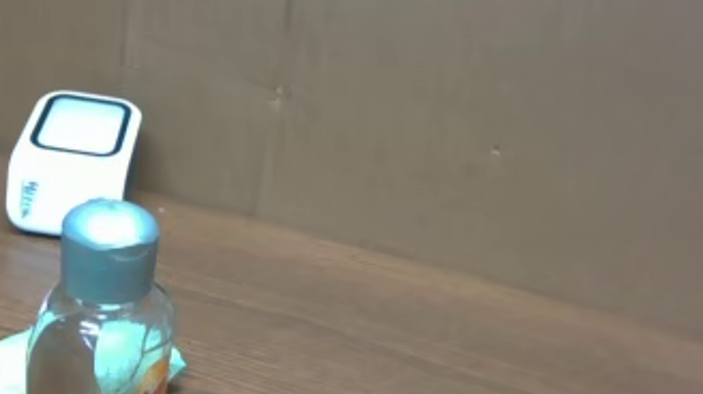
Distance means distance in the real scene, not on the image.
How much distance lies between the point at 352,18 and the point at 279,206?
7.14 inches

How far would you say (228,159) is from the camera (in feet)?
2.11

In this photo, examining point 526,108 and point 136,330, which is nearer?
point 136,330

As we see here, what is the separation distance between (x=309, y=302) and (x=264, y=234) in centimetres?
12.0

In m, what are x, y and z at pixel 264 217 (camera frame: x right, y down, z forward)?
(-0.084, 0.020, 0.656)

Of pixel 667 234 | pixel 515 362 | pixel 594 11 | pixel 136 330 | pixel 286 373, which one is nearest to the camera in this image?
pixel 136 330

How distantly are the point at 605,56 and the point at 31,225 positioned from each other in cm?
46.4

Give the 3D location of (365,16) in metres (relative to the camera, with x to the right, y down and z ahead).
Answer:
(0.009, -0.148, 0.586)

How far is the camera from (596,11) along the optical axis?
1.833 feet

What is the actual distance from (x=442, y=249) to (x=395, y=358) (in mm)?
177

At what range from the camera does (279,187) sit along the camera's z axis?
2.115 ft

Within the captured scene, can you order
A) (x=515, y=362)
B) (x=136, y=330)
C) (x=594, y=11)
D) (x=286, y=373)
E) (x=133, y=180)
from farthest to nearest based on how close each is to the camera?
(x=133, y=180) > (x=594, y=11) > (x=515, y=362) > (x=286, y=373) > (x=136, y=330)

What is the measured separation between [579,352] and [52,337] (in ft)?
1.42

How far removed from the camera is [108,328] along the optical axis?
21.5 centimetres

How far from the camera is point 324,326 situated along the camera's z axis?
497 mm

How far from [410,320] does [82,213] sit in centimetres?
35.6

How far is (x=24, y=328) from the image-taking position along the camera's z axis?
41.3cm

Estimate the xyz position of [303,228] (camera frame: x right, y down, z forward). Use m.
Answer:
(-0.047, 0.030, 0.653)

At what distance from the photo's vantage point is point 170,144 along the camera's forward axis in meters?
0.65

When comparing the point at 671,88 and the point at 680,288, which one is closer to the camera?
the point at 671,88

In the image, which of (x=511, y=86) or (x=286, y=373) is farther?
(x=511, y=86)

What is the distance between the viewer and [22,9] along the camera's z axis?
63.4cm

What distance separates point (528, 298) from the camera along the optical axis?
0.61 m
